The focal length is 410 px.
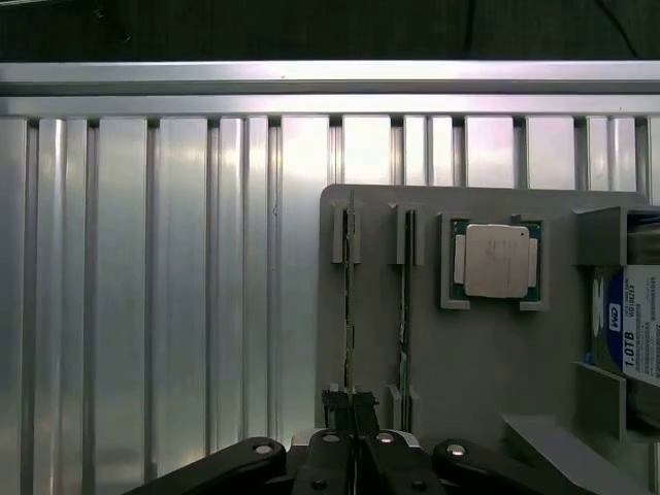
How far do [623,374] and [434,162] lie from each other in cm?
16.2

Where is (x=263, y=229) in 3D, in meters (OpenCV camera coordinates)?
(-0.042, -0.015, 0.260)

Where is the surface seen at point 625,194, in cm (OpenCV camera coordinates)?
(19.0, -3.7, 25.8)

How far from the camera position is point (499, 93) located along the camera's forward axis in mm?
268

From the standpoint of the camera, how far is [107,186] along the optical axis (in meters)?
0.26

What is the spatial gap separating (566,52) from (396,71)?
1172 millimetres

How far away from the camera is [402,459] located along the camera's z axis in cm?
9.6

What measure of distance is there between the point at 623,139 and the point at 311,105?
0.20 meters

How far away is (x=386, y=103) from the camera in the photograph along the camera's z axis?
26.4 cm

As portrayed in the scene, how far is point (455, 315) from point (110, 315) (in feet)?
0.72

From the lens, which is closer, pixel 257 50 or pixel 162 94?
pixel 162 94

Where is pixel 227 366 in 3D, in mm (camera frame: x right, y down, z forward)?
(-65, 73, 257)

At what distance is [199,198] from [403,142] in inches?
5.40

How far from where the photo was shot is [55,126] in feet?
0.86

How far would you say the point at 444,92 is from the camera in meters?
0.27

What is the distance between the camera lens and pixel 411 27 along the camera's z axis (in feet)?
3.73

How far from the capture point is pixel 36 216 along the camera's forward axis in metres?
0.26

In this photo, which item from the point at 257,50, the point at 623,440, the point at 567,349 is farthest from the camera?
the point at 257,50

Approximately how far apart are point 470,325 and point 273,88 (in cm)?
19.9

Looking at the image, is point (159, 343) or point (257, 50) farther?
point (257, 50)

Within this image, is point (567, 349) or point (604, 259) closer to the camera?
point (604, 259)

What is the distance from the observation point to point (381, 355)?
9.87 inches

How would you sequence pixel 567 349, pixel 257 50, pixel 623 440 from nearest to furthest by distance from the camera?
pixel 623 440
pixel 567 349
pixel 257 50
